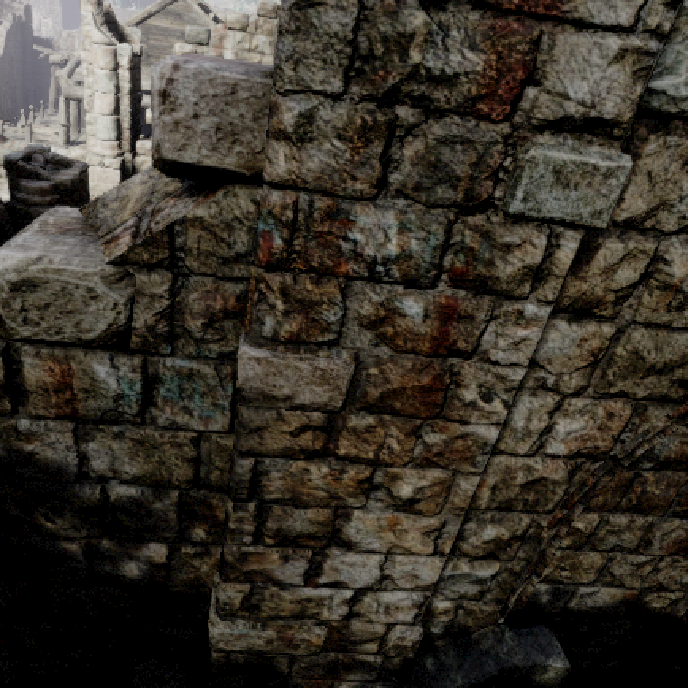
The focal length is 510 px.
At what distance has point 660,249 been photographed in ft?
8.43

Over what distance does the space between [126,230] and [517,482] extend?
2728 mm

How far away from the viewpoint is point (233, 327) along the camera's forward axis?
2.49 m

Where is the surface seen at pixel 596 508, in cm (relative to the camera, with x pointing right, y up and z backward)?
(180, -117, -399)

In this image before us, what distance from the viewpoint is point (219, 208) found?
216cm

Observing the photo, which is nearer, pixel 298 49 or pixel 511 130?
pixel 298 49

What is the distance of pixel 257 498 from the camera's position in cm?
266

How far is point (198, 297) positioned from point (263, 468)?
91cm

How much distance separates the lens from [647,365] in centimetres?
295

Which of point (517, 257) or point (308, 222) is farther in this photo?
point (517, 257)

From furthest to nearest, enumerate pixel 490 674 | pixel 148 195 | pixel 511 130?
pixel 490 674 > pixel 148 195 > pixel 511 130

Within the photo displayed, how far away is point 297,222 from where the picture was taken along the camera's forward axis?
1891 mm

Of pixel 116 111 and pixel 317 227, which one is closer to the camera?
pixel 317 227

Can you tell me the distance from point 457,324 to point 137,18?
938 inches

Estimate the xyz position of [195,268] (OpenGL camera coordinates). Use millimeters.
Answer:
(-697, 354, -2294)

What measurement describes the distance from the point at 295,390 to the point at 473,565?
223 cm

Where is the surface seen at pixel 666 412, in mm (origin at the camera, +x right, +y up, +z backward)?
(1834, -380, -3165)

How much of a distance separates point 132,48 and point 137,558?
14.7 m

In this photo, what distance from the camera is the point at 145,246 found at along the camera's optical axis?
2202 millimetres

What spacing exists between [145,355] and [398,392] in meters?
1.27

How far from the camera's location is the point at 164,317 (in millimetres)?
2410

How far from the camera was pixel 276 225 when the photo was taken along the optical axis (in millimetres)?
1886

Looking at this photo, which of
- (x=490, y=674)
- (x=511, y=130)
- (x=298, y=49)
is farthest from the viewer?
(x=490, y=674)
